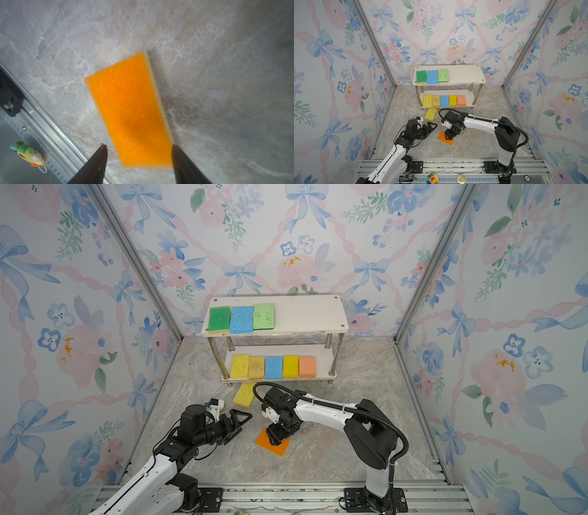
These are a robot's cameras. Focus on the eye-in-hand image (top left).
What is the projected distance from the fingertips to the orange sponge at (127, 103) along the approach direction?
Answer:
2.8cm from the fingertips.
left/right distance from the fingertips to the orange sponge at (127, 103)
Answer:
My estimate is 1.1cm left.
